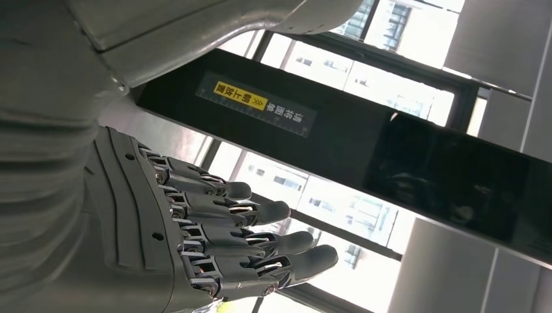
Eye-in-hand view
Question: In this photo, does the point at (525, 110) lie less than 4 m from the point the shot was taken from?
Answer: Yes.

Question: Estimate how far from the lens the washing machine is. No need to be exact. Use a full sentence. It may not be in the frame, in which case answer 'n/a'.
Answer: n/a

Question: Find a yellow-and-white label. Give the pixel, then the depth in m. It may not be in the frame, in which case answer 'n/a'.
Answer: (260, 105), 0.4 m

Question: Say the depth of the point at (467, 102). No need to be exact. Use a full sentence.
Answer: From where the picture was taken, the point at (467, 102) is about 2.3 m away.

